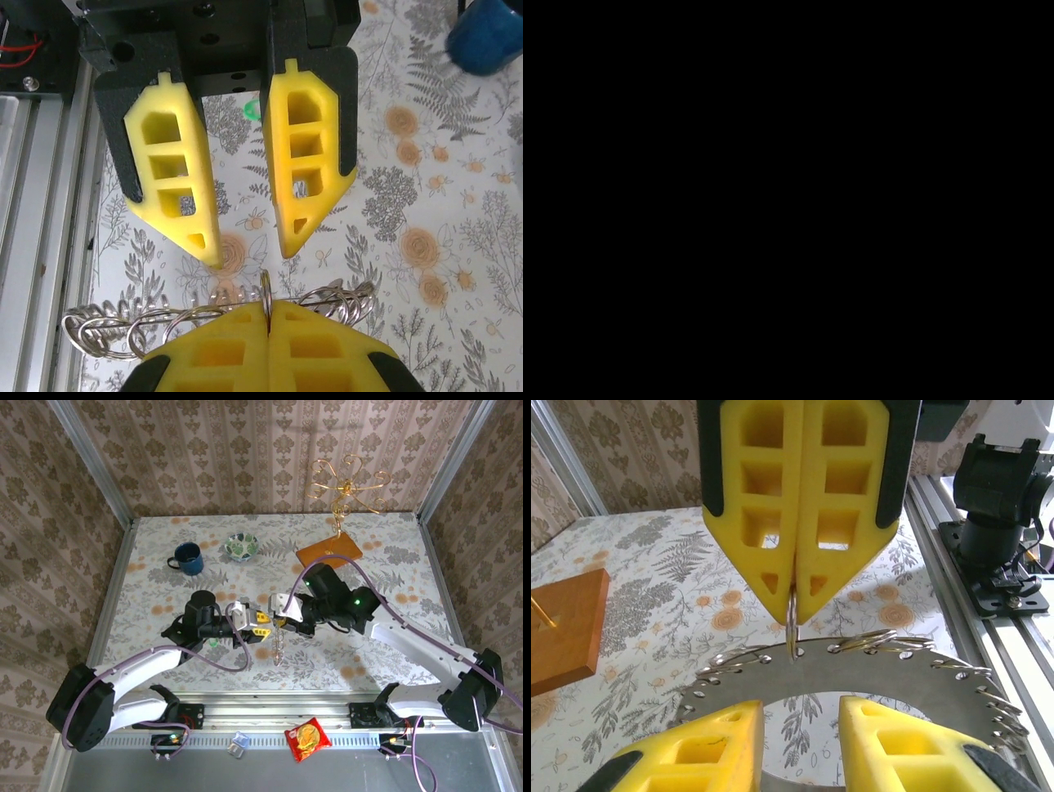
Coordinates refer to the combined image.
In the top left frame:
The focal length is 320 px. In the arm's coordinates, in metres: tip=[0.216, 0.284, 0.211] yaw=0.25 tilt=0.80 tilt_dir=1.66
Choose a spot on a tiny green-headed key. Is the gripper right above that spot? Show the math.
Tiny green-headed key: at (249, 108)
Where the gripper would land: (230, 315)
Gap right in the picture ~ 0.017 m
Gap up in the picture ~ 0.210 m
Picture right, in the arm's axes = (cos(yaw), sin(yaw)) = (cos(0.25), sin(0.25)) = (0.969, 0.247)
Picture up, in the arm's axes = (-sin(yaw), cos(yaw)) = (-0.247, 0.969)
Move = gap right * picture right + gap up * picture up = 0.017 * (0.969, 0.247) + 0.210 * (-0.247, 0.969) = (-0.035, 0.208) m
Target = tip + move = (0.216, 0.284) + (-0.035, 0.208) = (0.181, 0.492) m
Distance to move = sqrt((-0.035)**2 + 0.208**2) = 0.211 m
Lined up (within 0.02 m)? 0.211 >= 0.02, so no
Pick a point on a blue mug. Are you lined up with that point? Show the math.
Blue mug: at (490, 32)
Where the gripper would land: (230, 315)
Gap right in the picture ~ 0.282 m
Gap up in the picture ~ 0.290 m
Picture right, in the arm's axes = (cos(yaw), sin(yaw)) = (cos(0.25), sin(0.25)) = (0.969, 0.247)
Picture up, in the arm's axes = (-sin(yaw), cos(yaw)) = (-0.247, 0.969)
Move = gap right * picture right + gap up * picture up = 0.282 * (0.969, 0.247) + 0.290 * (-0.247, 0.969) = (0.202, 0.351) m
Target = tip + move = (0.216, 0.284) + (0.202, 0.351) = (0.418, 0.635) m
Distance to move = sqrt(0.202**2 + 0.351**2) = 0.405 m
Lined up (within 0.02 m)? 0.405 >= 0.02, so no
